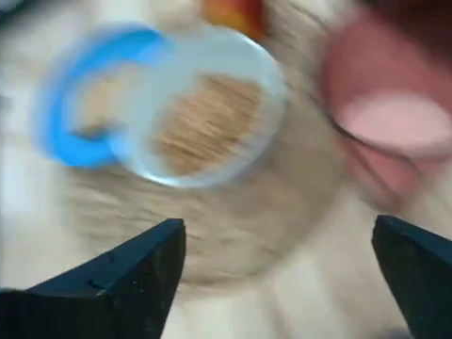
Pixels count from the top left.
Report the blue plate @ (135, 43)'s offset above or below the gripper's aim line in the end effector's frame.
Up: 0.072 m.
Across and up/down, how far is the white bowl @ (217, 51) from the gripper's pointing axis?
Left: 0.047 m / up: 0.061 m.
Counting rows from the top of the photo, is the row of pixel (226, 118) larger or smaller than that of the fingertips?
Smaller.
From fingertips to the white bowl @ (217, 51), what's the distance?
0.233 m.
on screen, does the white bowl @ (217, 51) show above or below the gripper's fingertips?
Above.
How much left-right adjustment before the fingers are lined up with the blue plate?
Left: 0.167 m.
